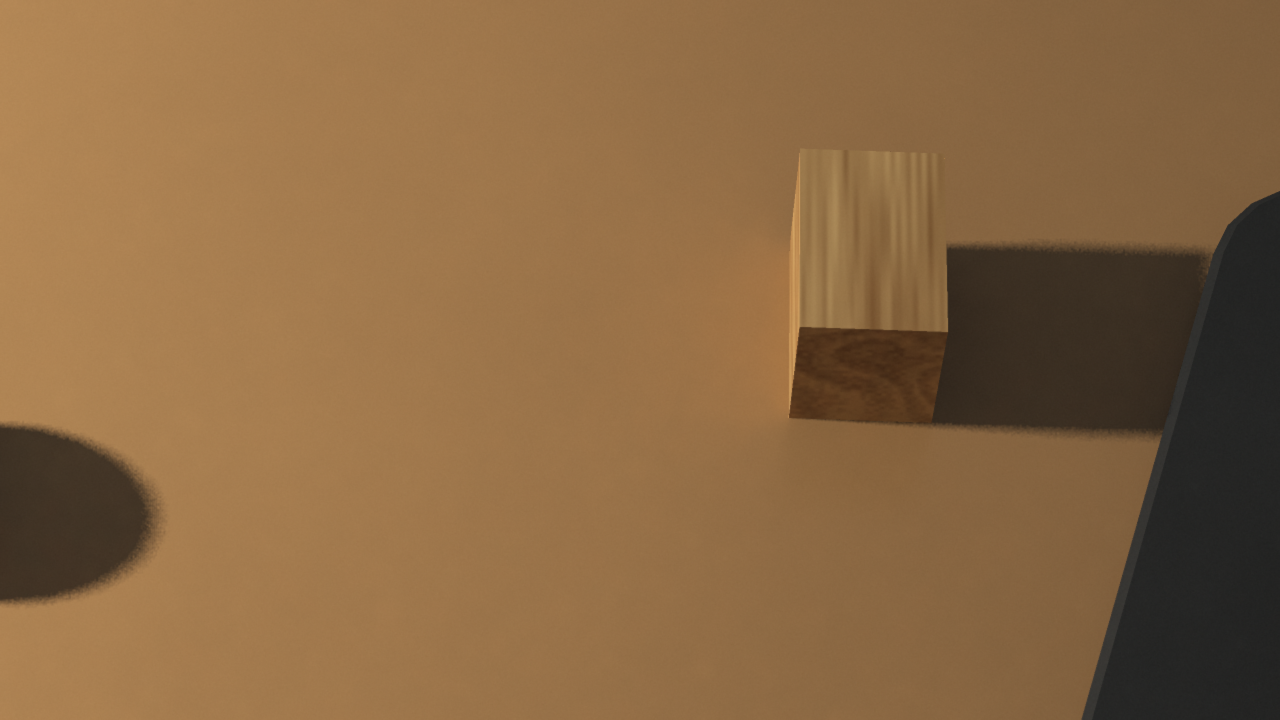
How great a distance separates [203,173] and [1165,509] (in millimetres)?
219

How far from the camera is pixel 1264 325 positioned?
2.635 ft

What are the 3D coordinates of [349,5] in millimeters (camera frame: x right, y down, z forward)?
(-65, -79, 852)

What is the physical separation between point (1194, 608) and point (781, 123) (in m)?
0.147

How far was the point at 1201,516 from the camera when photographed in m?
0.780

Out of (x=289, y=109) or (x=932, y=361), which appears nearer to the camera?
(x=932, y=361)

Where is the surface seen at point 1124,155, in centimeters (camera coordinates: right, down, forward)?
(10.6, -4.5, 83.6)

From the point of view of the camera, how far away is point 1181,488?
78.3 cm

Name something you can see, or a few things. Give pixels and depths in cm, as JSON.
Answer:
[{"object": "block", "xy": [867, 285], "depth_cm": 77.4}]

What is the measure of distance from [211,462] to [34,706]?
0.065 m

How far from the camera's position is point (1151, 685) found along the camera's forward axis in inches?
29.91

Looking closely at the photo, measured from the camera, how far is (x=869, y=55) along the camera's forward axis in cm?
84.8

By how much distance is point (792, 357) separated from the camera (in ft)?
2.602

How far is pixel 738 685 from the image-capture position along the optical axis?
2.521 ft

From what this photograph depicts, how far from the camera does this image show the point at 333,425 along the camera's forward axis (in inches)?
31.37

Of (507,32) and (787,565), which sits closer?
(787,565)

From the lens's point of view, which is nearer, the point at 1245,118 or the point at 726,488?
the point at 726,488

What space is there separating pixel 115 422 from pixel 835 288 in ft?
0.501
